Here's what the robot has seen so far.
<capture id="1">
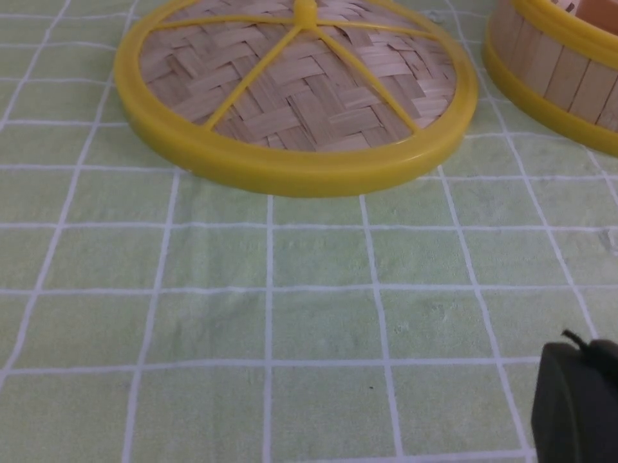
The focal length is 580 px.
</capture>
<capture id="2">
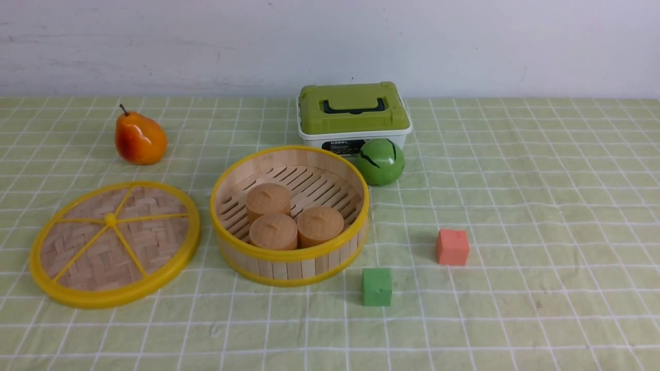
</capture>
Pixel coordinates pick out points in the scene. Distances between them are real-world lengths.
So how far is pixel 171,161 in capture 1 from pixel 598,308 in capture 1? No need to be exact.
It's about 9 inches.
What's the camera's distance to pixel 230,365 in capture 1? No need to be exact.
Roughly 9 inches from the viewpoint.
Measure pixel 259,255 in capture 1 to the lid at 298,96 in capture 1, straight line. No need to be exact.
About 4 inches.
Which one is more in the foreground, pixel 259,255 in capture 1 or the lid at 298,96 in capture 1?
It's pixel 259,255 in capture 1.
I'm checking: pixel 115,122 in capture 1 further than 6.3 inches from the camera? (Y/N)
Y.
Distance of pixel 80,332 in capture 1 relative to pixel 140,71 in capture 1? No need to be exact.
Estimated: 6 inches.
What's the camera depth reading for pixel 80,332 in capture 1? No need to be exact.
Somewhere near 9 inches.
